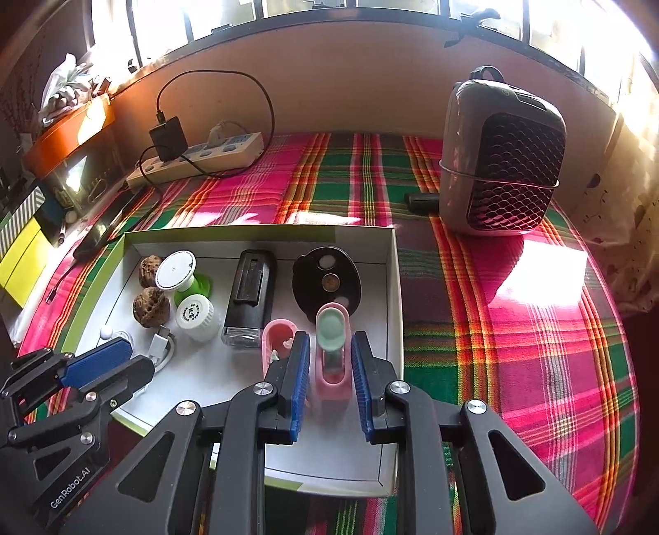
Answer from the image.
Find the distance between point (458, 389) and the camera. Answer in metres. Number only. 0.121
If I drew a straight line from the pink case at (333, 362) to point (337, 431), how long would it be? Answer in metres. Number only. 0.041
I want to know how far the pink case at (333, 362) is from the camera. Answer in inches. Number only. 4.5
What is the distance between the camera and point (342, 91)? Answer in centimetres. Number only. 31.3
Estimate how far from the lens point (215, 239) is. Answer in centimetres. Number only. 17.8
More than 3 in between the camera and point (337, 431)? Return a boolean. true
